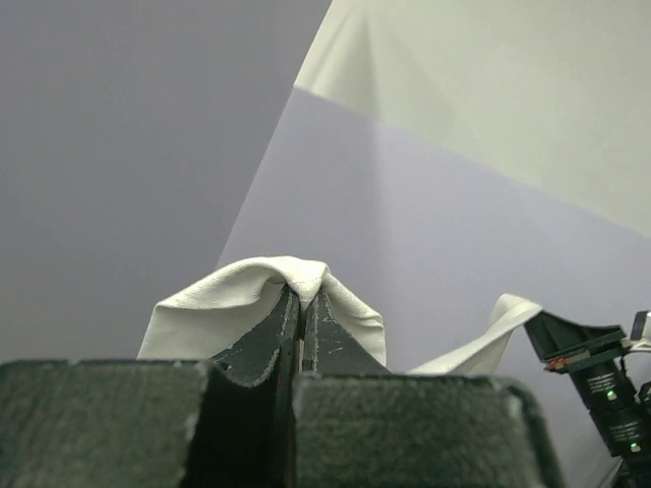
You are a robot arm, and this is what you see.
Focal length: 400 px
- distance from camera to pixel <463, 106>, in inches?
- 35.3in
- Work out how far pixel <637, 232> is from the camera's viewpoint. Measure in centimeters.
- 74.0cm
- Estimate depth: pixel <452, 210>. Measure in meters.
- 0.889m
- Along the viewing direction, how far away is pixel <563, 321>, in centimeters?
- 52.5cm
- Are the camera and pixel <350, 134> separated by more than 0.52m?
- Yes
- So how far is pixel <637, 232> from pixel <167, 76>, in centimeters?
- 93.7cm
